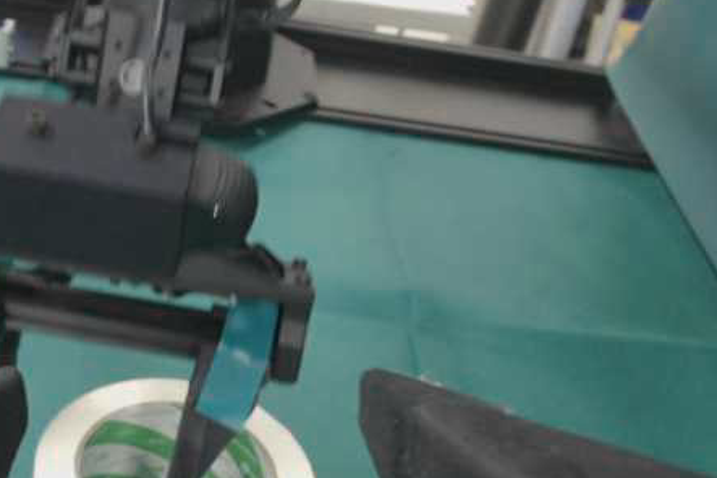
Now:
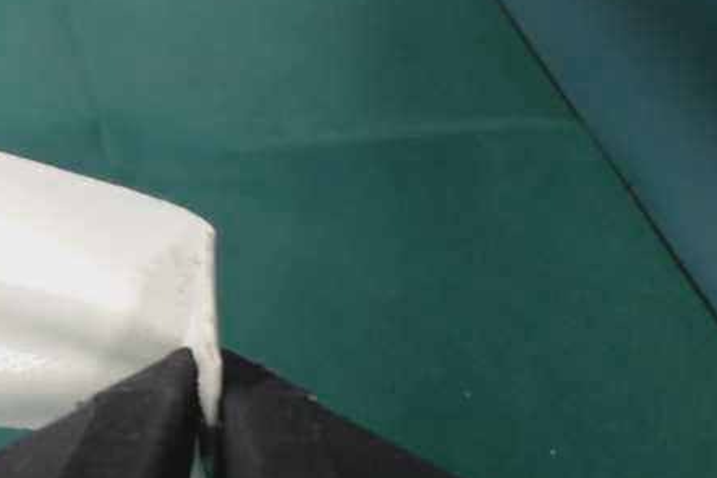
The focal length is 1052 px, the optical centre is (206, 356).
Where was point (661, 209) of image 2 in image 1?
out of view
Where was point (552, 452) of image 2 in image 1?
out of view
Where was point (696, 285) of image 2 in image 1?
out of view
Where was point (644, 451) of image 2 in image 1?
out of view
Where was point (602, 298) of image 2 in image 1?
out of view
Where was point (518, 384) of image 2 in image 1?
out of view
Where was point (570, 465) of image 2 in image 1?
out of view
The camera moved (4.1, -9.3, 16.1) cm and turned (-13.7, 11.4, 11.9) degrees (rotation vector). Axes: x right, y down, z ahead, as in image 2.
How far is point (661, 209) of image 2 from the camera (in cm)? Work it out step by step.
Match in image 1: out of view, so can't triangulate
Estimated depth ≈ 43.1 cm
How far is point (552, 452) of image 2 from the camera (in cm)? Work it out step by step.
Match in image 1: out of view, so can't triangulate
Estimated depth ≈ 34.3 cm
